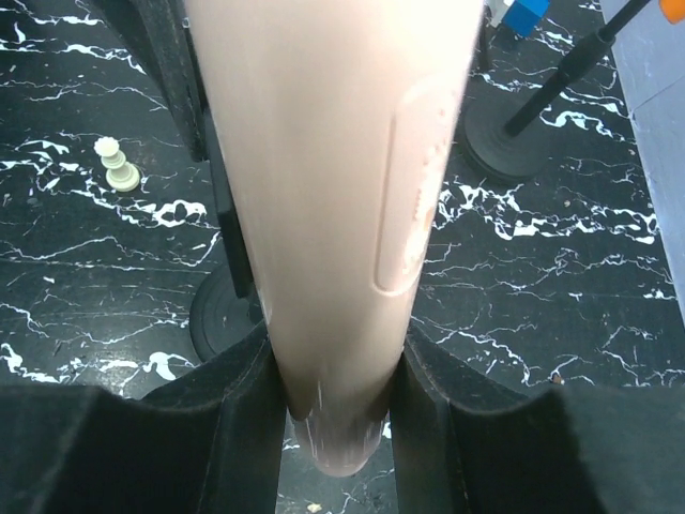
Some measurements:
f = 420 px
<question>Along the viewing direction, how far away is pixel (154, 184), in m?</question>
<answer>About 0.37m from the camera.</answer>
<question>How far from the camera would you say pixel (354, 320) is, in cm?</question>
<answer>Close to 8cm.</answer>
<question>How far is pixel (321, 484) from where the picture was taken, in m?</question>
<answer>It's about 0.32m away.</answer>
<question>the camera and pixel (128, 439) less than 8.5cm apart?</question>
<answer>yep</answer>
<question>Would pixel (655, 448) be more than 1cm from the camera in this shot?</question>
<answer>yep</answer>
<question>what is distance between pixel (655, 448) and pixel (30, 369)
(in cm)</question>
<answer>The distance is about 38cm.</answer>
